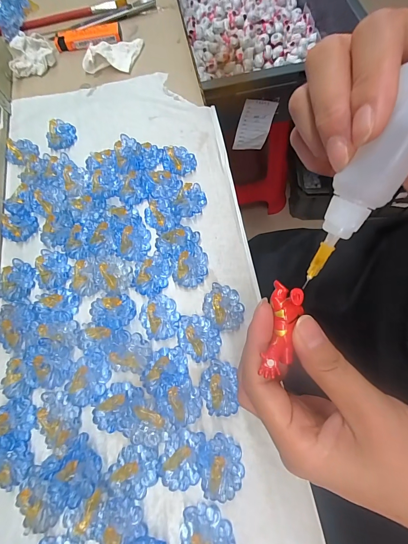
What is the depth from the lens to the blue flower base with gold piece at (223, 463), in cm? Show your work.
Opposite edges: (216, 433), (225, 502)
Physical size parallel to the image plane ≈ 4.6 cm
Size in pixels = √((225 - 216)² + (502 - 433)²) = 70 px
Focal length ≈ 290 px
Distance from the camera = focal length · physical size / size in pixels = 290 · 4.6 / 70 = 19.1 cm
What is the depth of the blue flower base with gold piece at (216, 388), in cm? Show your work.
Opposite edges: (215, 359), (220, 416)
Physical size parallel to the image plane ≈ 4.2 cm
Size in pixels = √((220 - 215)² + (416 - 359)²) = 57 px
Distance from the camera = focal length · physical size / size in pixels = 290 · 4.2 / 57 = 21.4 cm
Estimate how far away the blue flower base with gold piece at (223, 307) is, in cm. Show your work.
Opposite edges: (223, 285), (223, 331)
Physical size parallel to the image plane ≈ 3.6 cm
Size in pixels = 331 - 285 = 46 px
Distance from the camera = focal length · physical size / size in pixels = 290 · 3.6 / 46 = 22.7 cm
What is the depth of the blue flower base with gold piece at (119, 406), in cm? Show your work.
Opposite edges: (131, 384), (108, 432)
Physical size parallel to the image plane ≈ 3.8 cm
Size in pixels = √((131 - 108)² + (432 - 384)²) = 53 px
Distance from the camera = focal length · physical size / size in pixels = 290 · 3.8 / 53 = 20.8 cm
